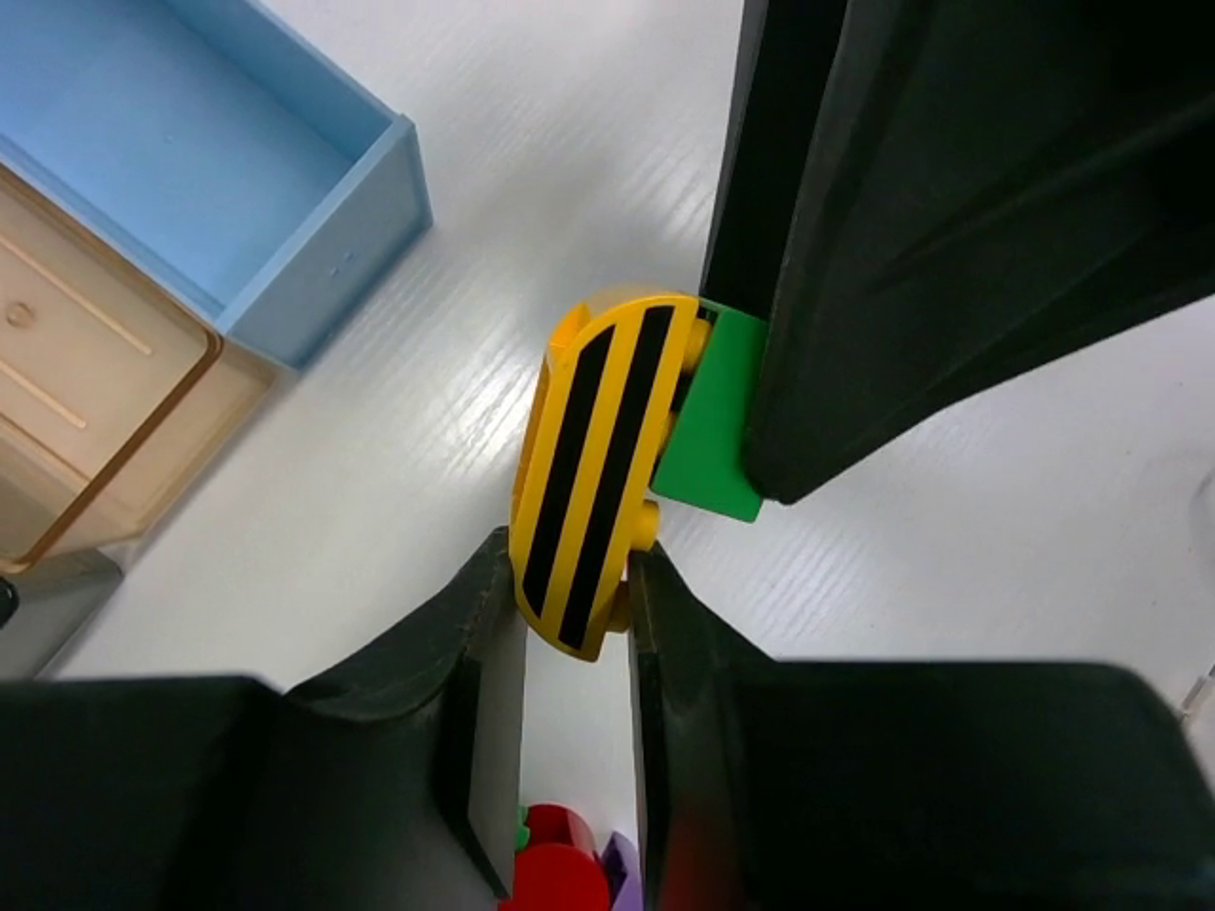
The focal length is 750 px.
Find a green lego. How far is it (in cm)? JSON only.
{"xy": [697, 473], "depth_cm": 12.0}
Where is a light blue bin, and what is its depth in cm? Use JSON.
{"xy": [183, 124], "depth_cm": 25.3}
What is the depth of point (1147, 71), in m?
0.081
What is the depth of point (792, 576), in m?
0.283
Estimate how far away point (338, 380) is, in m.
0.260
